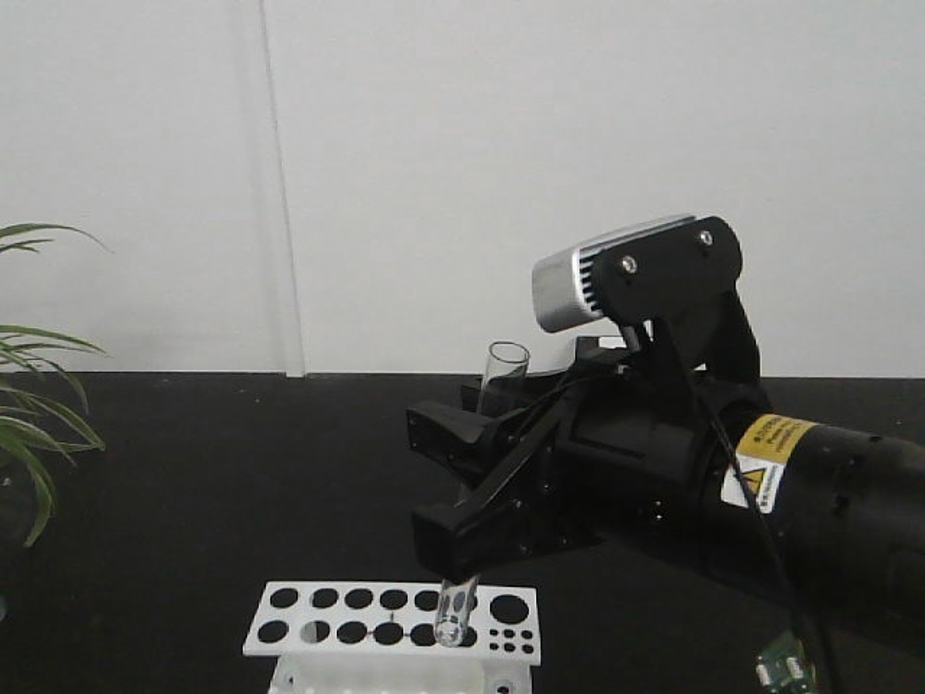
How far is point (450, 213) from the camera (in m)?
0.974
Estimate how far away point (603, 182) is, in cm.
95.0
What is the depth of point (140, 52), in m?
0.893
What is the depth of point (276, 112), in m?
0.924
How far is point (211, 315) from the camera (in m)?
1.046
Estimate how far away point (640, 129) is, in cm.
92.6
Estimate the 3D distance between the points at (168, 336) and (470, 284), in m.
0.461
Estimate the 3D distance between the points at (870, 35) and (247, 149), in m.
0.793
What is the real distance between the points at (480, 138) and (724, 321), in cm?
74.0
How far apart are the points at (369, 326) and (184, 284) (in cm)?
27.3
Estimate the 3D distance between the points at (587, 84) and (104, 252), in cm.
70.4
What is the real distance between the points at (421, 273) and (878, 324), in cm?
66.4
